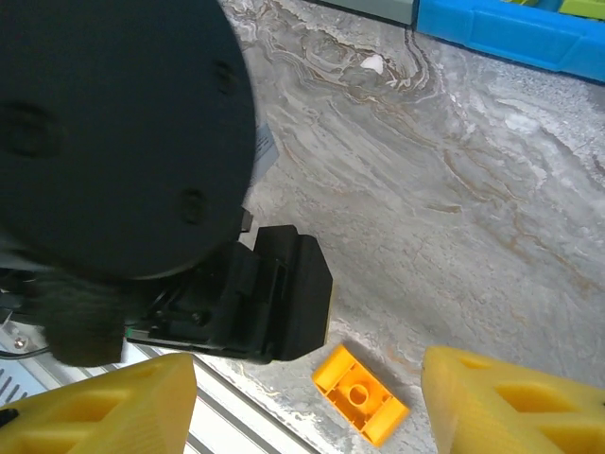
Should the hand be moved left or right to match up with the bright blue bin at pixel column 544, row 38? Right
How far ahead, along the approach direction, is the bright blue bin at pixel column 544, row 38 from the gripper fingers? Approx. 21.5 centimeters
